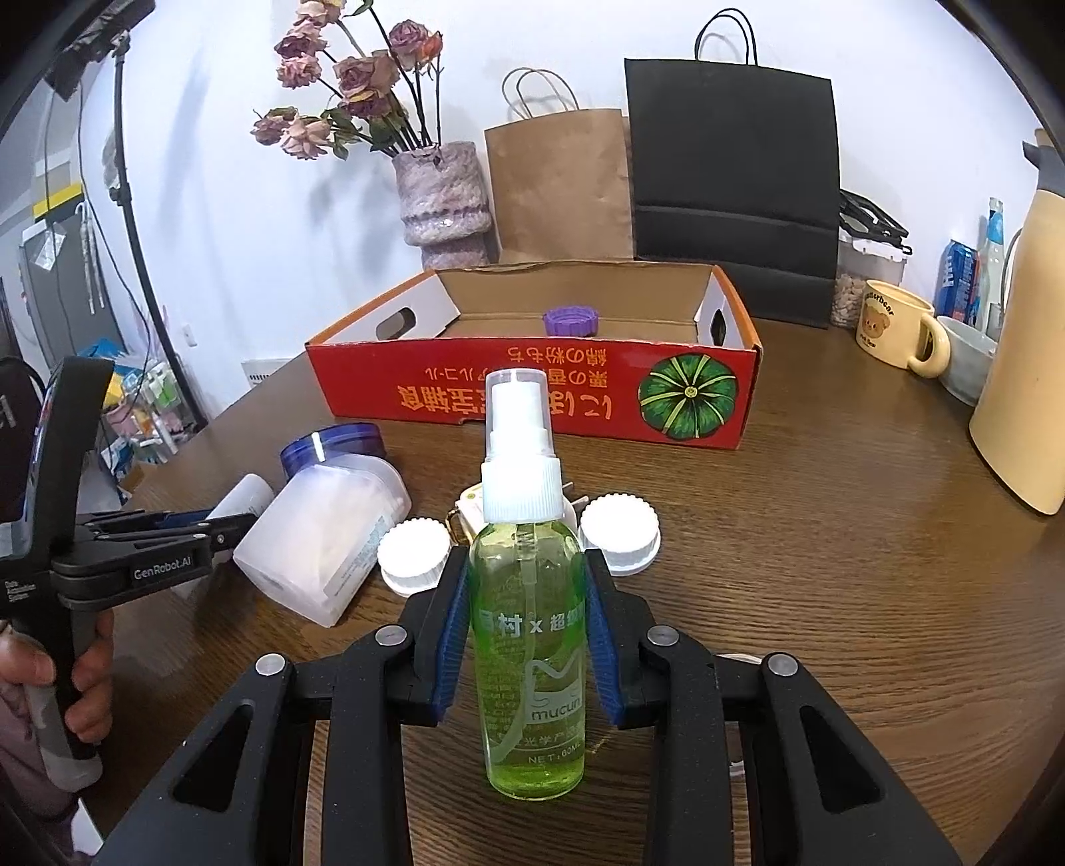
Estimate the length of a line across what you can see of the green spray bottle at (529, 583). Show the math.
Real size ~ 2.9 cm
Opposite edges: (471, 587), (584, 581)
Size in pixels = sqrt((584 - 471)**2 + (587 - 581)**2) = 113 px
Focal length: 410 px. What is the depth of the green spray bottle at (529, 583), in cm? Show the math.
Depth = focal length * real size / size in pixels = 410 * 2.9 / 113 = 10.5 cm
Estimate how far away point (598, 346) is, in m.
0.22
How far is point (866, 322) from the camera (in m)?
0.33
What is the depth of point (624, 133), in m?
0.40
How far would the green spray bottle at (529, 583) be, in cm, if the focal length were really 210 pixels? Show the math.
Depth = focal length * real size / size in pixels = 210 * 2.9 / 113 = 5.4 cm
